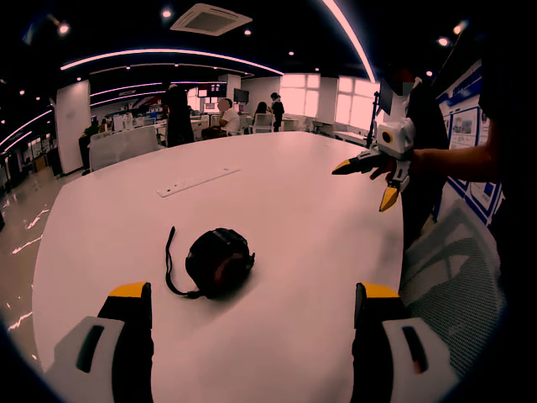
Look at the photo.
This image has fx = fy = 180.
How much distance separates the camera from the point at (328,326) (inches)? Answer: 7.7 inches
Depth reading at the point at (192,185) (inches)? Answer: 21.0 inches
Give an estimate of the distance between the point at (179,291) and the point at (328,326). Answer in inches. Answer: 8.7 inches
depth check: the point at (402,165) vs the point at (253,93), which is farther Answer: The point at (253,93)
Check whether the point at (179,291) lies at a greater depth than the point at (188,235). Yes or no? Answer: No
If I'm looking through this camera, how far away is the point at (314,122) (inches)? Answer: 204.3 inches
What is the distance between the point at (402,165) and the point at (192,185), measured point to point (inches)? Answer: 22.2 inches
